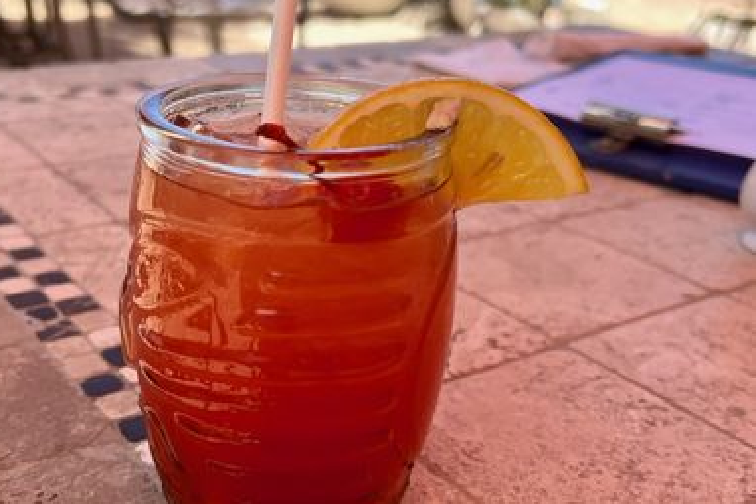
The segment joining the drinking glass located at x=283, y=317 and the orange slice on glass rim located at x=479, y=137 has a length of 79 millimetres.
